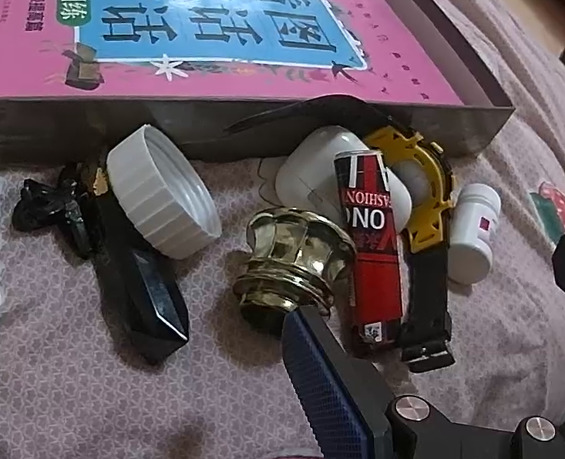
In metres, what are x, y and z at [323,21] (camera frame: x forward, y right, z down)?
(0.291, 0.033, -0.133)

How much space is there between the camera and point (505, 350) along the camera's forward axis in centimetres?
21.1

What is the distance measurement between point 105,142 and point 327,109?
3.68 inches

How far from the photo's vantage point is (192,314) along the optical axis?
0.17 metres

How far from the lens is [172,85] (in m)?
0.21

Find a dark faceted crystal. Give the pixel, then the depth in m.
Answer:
[140,291], 0.150 m

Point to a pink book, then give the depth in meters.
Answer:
(196, 20), 0.249 meters

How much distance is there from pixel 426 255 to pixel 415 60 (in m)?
0.15

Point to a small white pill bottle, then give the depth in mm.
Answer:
(477, 222), 216 mm

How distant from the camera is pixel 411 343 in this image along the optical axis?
182 millimetres

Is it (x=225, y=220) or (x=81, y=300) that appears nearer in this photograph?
(x=81, y=300)

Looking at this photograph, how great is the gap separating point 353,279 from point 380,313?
0.02 m

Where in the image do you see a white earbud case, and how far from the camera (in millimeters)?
(320, 159), 198 millimeters

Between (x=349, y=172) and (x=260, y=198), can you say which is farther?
(x=260, y=198)

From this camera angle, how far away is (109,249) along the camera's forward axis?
0.16m

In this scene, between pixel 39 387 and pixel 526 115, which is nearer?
pixel 39 387

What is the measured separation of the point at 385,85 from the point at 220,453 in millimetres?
214

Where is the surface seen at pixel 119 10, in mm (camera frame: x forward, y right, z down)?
(236, -87, -124)

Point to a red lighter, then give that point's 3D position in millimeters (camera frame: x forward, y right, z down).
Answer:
(369, 249), at (185, 34, 8)

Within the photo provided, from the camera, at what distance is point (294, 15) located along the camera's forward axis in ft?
0.93

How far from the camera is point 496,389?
205 millimetres

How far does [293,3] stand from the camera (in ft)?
0.96

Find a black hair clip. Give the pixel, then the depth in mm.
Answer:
[46, 202], 159 mm
